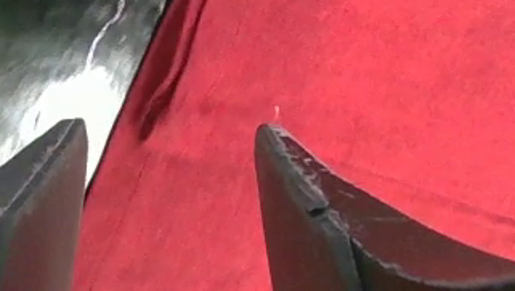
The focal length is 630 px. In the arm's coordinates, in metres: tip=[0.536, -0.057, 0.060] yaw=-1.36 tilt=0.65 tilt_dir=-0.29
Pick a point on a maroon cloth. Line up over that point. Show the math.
Maroon cloth: at (389, 13)
Going straight down, the gripper lands at: (121, 80)
Offset right in the image ~ 0.091 m
Offset up in the image ~ 0.015 m
Image right, in the arm's axes = (cos(yaw), sin(yaw)) = (cos(-1.36), sin(-1.36)) = (0.209, -0.978)
Image up, in the arm's axes = (-sin(yaw), cos(yaw)) = (0.978, 0.209)
Move = offset right * image right + offset up * image up = 0.091 * (0.209, -0.978) + 0.015 * (0.978, 0.209) = (0.034, -0.086) m
New position = tip + move = (0.536, -0.057) + (0.034, -0.086) = (0.570, -0.143) m
Distance to move = sqrt(0.034**2 + (-0.086)**2) = 0.092 m
Lined up already (within 0.02 m)? 0.092 >= 0.02, so no
